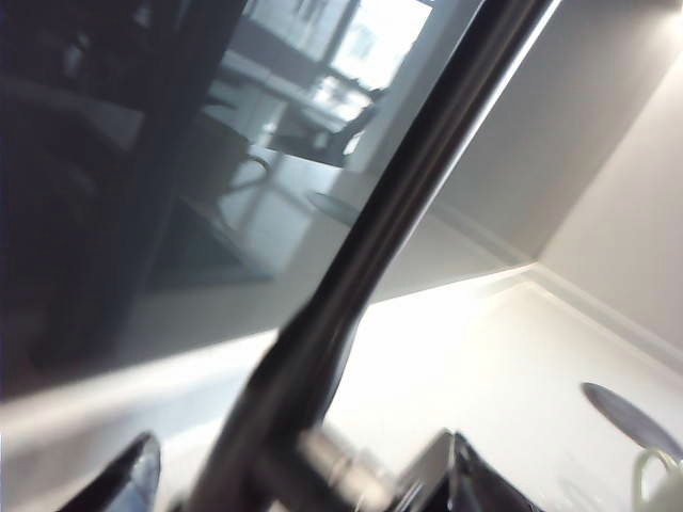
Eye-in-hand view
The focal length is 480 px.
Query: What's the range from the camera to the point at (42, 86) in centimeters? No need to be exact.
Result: 15 centimeters from the camera.
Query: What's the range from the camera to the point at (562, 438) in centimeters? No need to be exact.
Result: 57 centimeters from the camera.
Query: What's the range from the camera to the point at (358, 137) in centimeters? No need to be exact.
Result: 30 centimeters from the camera.
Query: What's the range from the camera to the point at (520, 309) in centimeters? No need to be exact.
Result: 103 centimeters from the camera.
